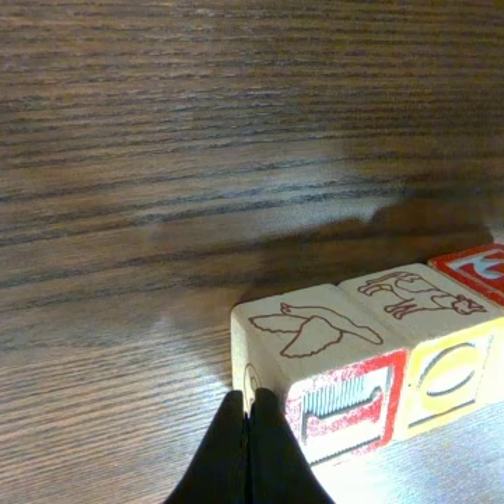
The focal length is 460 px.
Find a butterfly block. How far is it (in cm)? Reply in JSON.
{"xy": [315, 352], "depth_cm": 9.8}
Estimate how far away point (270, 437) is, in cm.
7.1
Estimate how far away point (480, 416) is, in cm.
18.7
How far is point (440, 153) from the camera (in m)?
0.121
